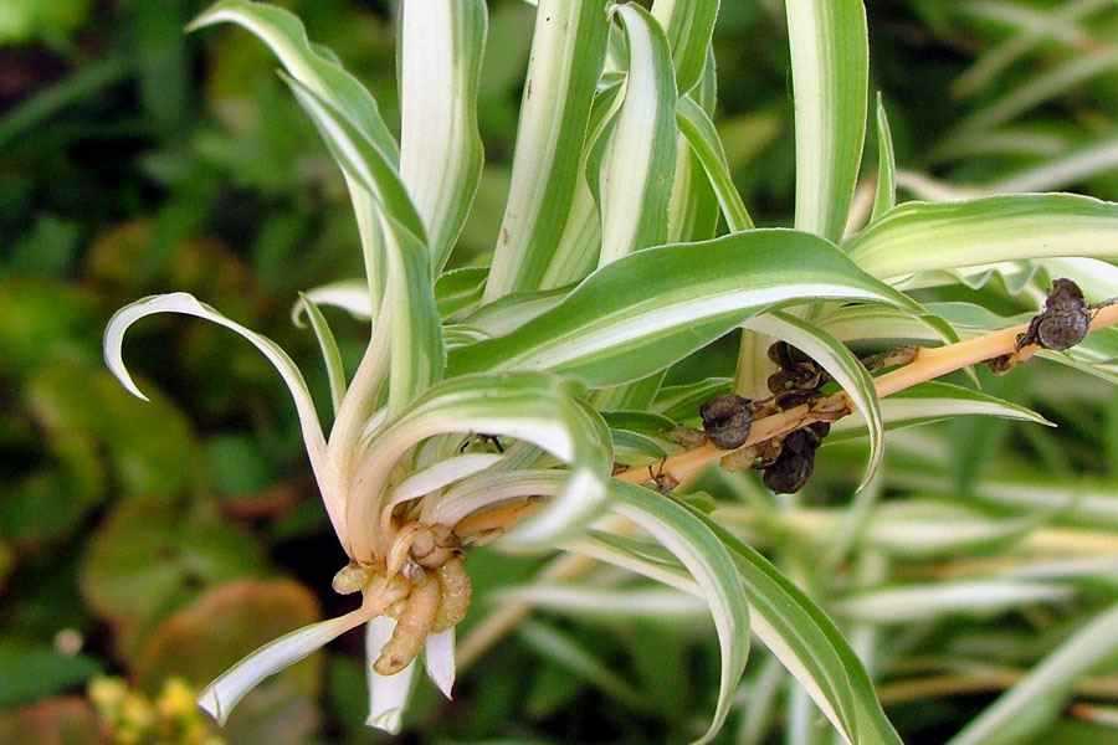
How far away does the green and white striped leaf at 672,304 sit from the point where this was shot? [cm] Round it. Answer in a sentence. Seen from the camera, the green and white striped leaf at 672,304 lies at a depth of 26 centimeters.
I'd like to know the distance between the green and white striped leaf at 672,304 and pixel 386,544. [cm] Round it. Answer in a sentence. As the crow flies, the green and white striped leaf at 672,304 to pixel 386,544 is 7 centimeters.
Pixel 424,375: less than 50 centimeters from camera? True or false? True
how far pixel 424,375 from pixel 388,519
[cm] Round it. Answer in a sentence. A straight line from pixel 424,375 to pixel 388,519 would be 3 centimeters long.
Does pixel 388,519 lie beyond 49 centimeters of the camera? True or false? False
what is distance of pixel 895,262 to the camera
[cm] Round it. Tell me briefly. The depth of pixel 895,262 is 28 centimeters.
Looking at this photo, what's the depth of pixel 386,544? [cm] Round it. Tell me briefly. The distance between the lens and pixel 386,544 is 29 centimeters.
